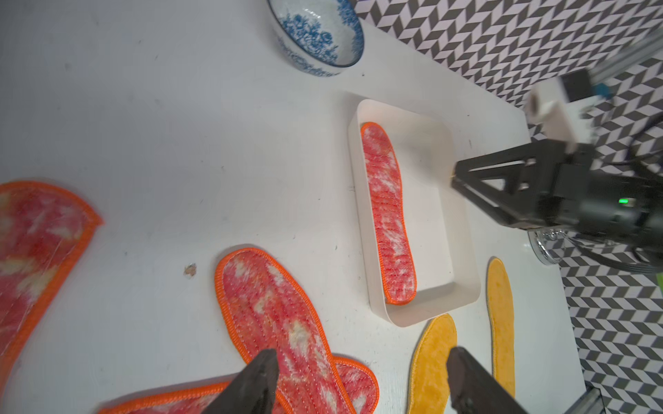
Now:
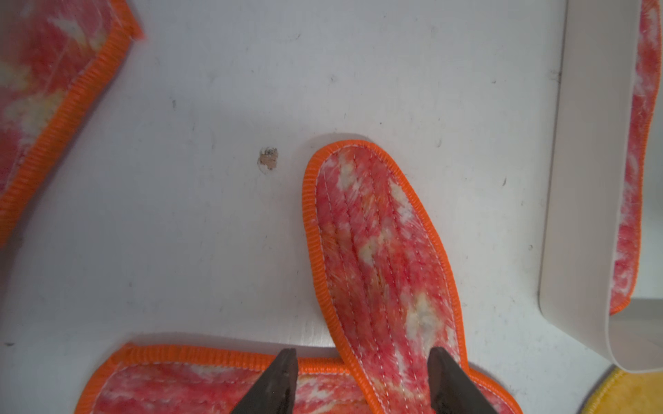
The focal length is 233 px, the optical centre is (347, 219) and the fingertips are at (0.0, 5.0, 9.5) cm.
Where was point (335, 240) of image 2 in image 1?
[238, 305]
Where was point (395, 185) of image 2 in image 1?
[270, 266]
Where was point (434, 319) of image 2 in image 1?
[305, 333]
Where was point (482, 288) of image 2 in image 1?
[336, 308]
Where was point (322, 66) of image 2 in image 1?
[216, 213]
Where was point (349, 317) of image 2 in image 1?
[253, 346]
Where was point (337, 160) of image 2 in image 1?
[233, 262]
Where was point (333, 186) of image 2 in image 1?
[233, 276]
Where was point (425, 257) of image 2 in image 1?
[295, 300]
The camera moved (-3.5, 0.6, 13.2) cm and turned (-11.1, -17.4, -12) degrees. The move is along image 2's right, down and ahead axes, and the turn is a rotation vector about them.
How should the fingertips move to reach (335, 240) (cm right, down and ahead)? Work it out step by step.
Same point in image 1: (238, 305)
Lens distortion: small, but non-square pixels can throw off triangulation
Depth ≈ 13.0 cm
Right of the camera = (x - centre x) * depth / focal length = (335 - 347) * 13.0 / 233 = -0.7 cm
Down from the camera = (y - centre y) * depth / focal length = (240 - 219) * 13.0 / 233 = 1.2 cm
Offset = (right, down, depth) - fingertips = (-0.7, 1.2, 13.0) - (0.0, 5.0, 9.5) = (-0.7, -3.8, 3.5) cm
If I closed now, would that point be between the fingertips? no
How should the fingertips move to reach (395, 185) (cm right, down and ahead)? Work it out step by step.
Same point in image 1: (270, 266)
Lens distortion: small
With the camera's turn undone = (270, 266) rotated by (11.1, 17.4, 12) degrees = (341, 210)
Parallax in x = 341 - 395 = -54 px
Pixels from centre = 341 - 347 = -6 px
Depth = (focal length * move right - pixels from centre * move ahead) / parallax = (233 * (-3.5) - (-6) * 13.2) / (-54) = (-815.5 - (-79.2)) / (-54) = -736.3 / (-54) = 13.6 cm
Right of the camera = (x - centre x) * depth / focal length = (395 - 347) * 13.6 / 233 = 2.8 cm
Down from the camera = (y - centre y) * depth / focal length = (185 - 219) * 13.6 / 233 = -2.0 cm
Offset = (right, down, depth) - fingertips = (2.8, -2.0, 13.6) - (0.0, 5.0, 9.5) = (2.8, -7.0, 4.1) cm
If I closed now, would that point be between the fingertips? no
